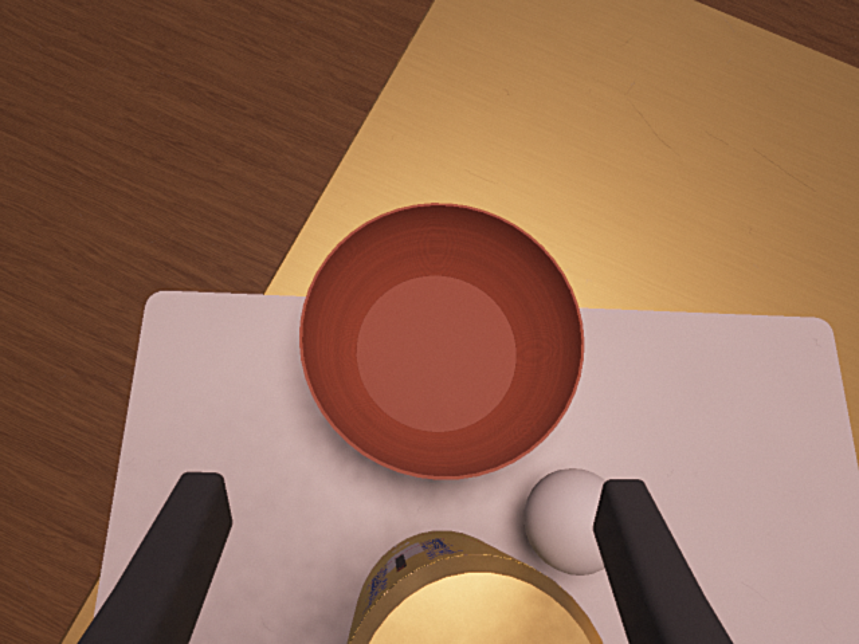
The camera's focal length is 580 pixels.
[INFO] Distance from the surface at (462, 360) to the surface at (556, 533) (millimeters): 87
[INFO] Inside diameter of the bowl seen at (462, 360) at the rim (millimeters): 117
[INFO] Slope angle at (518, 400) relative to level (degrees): 51
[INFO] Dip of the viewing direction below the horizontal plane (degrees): 73
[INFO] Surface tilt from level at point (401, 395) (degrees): 0
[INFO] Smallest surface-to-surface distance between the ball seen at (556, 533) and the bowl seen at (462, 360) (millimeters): 18
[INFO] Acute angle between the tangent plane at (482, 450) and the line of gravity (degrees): 33
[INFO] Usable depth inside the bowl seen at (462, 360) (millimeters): 34
